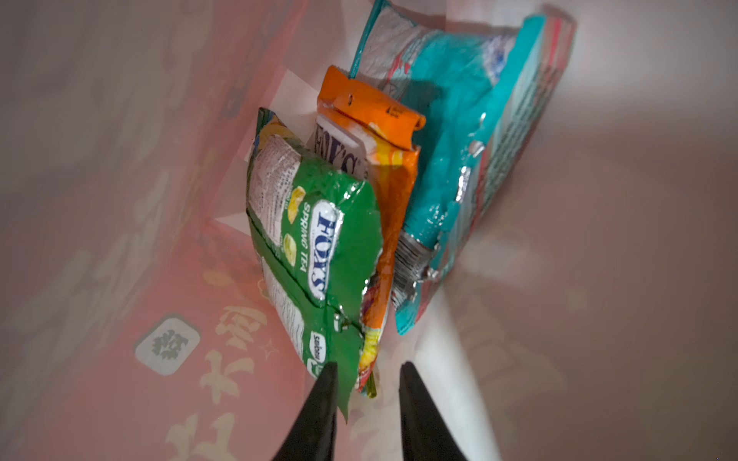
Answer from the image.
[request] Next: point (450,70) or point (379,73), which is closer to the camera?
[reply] Point (450,70)
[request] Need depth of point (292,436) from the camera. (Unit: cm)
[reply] 6.2 cm
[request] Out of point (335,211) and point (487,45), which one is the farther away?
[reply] Point (335,211)
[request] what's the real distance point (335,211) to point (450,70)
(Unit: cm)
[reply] 6.6 cm
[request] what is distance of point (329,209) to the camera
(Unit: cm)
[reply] 10.9 cm
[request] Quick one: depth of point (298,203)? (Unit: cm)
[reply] 12.4 cm
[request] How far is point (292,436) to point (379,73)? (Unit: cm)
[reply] 13.3 cm
